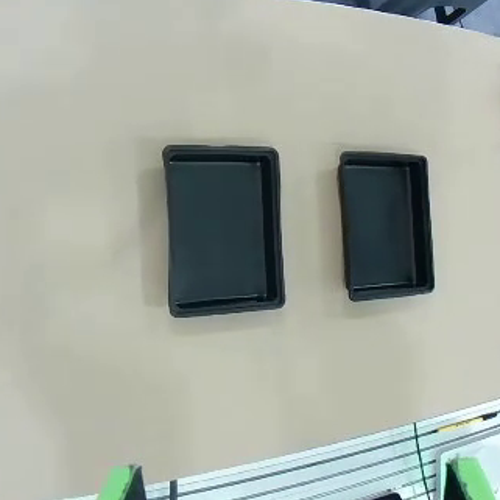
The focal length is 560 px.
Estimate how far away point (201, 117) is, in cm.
63.1
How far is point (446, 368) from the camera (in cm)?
81.3
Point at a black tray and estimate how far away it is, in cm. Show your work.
Position in the image: (223, 189)
Edges: (169, 232), (280, 228)
Size in pixels = √((280 − 169)² + (232 − 228)²) = 111 px
Actual size ≈ 13.0 cm
Depth = focal length × actual size ÷ size in pixels = 560 × 13.0 ÷ 111 = 65.6 cm
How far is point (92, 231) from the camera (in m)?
0.589
